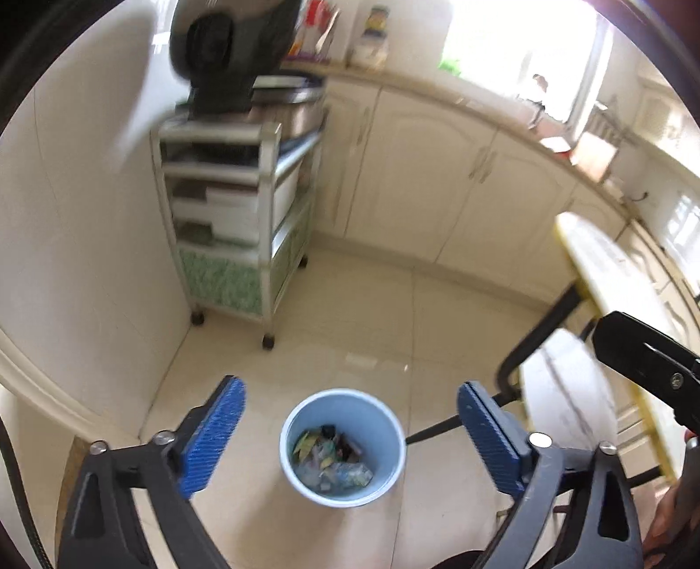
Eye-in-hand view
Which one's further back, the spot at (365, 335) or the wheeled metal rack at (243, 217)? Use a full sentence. As for the spot at (365, 335) and the wheeled metal rack at (243, 217), the farther away is the spot at (365, 335).
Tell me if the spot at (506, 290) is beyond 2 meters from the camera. No
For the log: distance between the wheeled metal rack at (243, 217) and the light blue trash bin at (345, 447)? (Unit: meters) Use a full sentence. The direct distance between the wheeled metal rack at (243, 217) and the light blue trash bin at (345, 447) works out to 0.658 meters.
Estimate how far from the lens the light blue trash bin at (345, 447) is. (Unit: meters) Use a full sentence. From where the picture was taken, the light blue trash bin at (345, 447) is about 0.688 meters away.
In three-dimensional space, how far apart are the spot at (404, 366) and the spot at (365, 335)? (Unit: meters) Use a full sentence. The actual distance between the spot at (404, 366) and the spot at (365, 335) is close to 0.189 meters.
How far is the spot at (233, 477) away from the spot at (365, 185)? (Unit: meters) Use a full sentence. The real-world distance between the spot at (233, 477) and the spot at (365, 185) is approximately 1.101 meters.
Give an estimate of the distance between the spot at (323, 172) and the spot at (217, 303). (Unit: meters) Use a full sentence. distance from the spot at (323, 172) to the spot at (217, 303) is roughly 0.620 meters
